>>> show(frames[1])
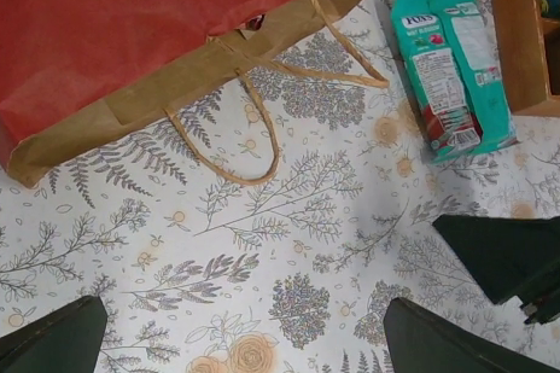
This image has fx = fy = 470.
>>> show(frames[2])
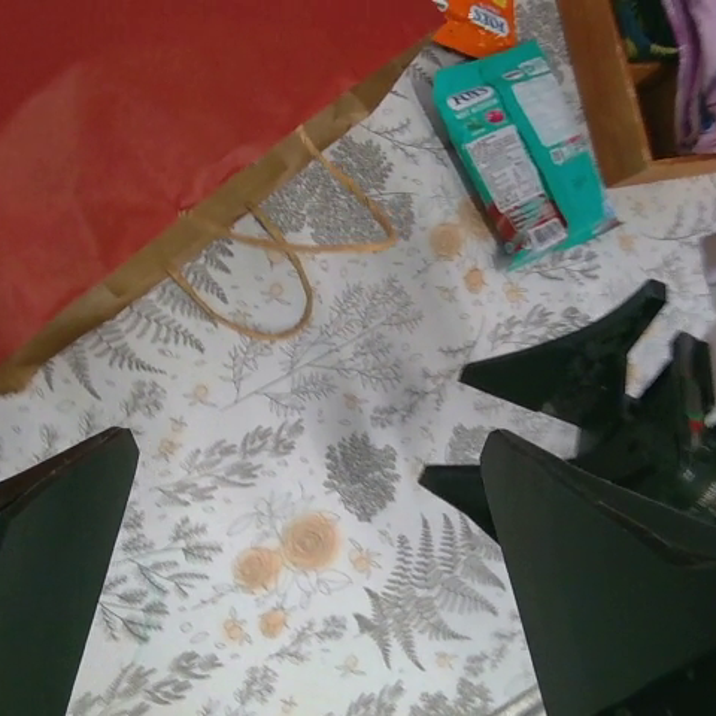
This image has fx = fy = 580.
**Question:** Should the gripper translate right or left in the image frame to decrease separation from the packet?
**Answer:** right

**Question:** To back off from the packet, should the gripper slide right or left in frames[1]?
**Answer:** left

